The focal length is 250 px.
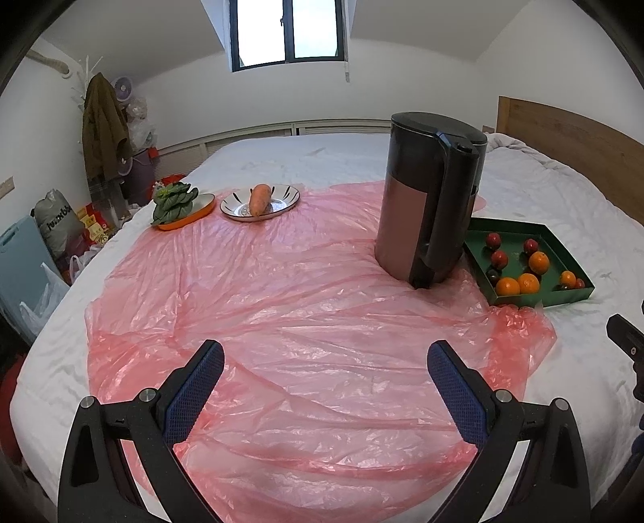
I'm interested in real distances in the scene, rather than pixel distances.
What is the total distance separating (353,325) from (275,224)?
0.928ft

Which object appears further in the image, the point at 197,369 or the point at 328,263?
the point at 328,263

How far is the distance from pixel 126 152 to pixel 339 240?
1.838 metres

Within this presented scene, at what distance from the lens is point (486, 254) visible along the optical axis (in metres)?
0.386

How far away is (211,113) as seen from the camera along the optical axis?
157.1cm

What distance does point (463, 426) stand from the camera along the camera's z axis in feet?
0.208

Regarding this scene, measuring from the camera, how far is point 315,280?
33.6cm

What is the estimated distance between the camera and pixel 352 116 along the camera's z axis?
5.550 ft

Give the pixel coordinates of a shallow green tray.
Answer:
(564,296)

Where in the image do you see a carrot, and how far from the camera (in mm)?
[259,199], 504 mm

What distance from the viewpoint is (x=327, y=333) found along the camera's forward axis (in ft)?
0.841

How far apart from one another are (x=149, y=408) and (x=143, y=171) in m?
2.312

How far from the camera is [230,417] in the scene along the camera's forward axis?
6.80 inches

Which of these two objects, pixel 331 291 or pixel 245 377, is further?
pixel 331 291

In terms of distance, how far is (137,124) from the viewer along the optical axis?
1.340 m

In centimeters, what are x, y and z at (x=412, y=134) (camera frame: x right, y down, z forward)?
(9.8, -15.1, 22.9)

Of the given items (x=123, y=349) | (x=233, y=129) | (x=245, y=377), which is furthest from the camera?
(x=233, y=129)

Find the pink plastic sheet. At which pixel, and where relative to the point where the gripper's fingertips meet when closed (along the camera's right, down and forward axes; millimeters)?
(282, 321), offset (-46, 22, 142)

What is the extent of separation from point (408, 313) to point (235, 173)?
0.738 metres

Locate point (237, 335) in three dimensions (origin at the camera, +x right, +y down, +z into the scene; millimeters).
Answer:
(-94, 70, 254)
